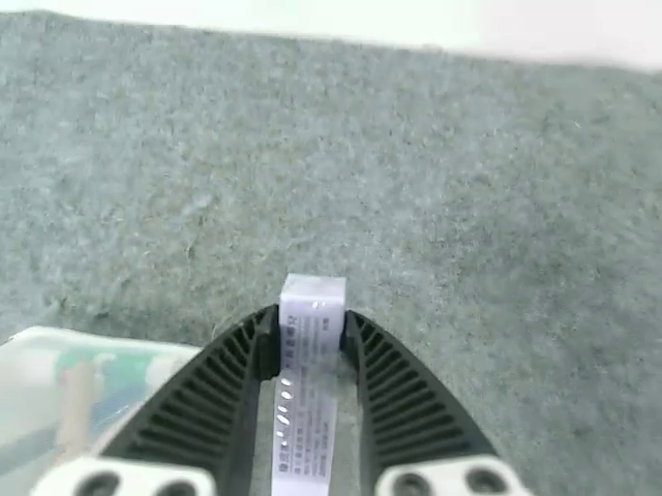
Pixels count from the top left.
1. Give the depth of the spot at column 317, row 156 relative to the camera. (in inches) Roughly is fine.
13
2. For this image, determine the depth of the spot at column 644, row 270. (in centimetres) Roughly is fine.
29
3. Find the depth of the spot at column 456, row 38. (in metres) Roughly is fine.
0.35
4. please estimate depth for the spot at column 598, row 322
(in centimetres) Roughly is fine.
29
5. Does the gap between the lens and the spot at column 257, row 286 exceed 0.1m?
yep
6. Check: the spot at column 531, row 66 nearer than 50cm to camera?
yep
